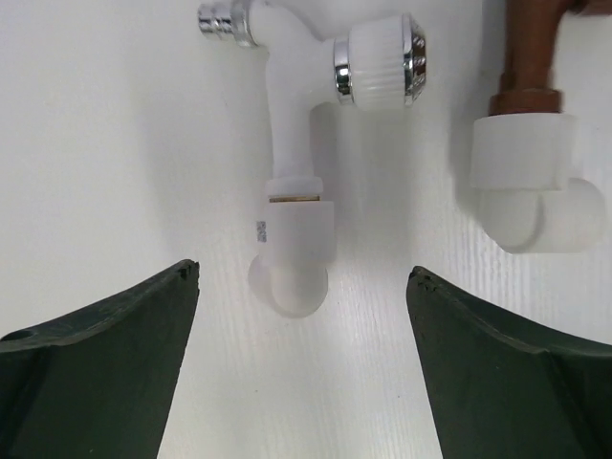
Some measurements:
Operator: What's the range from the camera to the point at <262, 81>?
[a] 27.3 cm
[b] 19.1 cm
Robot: b
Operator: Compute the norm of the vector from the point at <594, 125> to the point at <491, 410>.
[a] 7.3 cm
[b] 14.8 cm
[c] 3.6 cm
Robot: b
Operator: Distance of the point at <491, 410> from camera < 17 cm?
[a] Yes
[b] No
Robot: a
